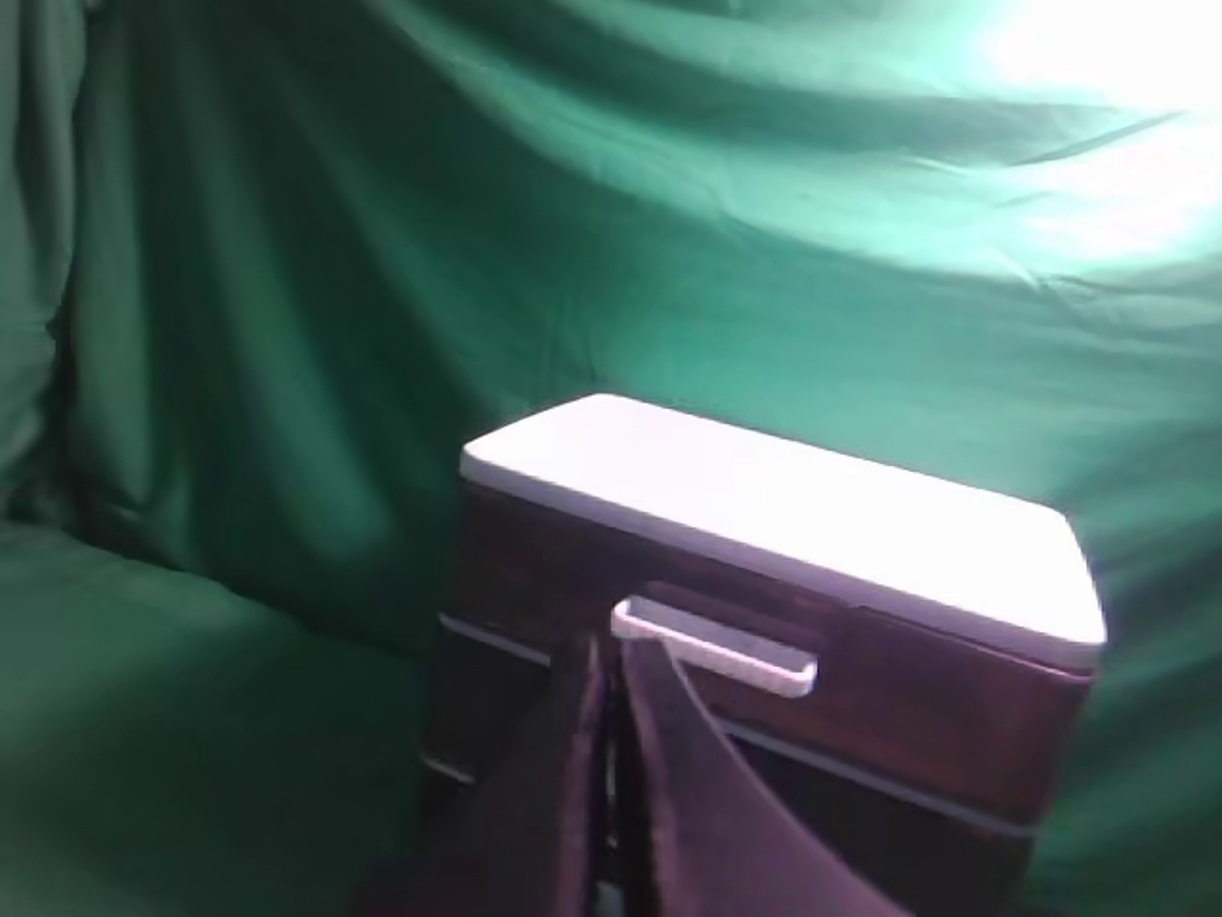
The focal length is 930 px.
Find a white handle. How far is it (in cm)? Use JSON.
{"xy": [745, 658], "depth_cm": 44.8}
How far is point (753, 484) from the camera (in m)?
0.560
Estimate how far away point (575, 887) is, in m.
0.067
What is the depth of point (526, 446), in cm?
55.2
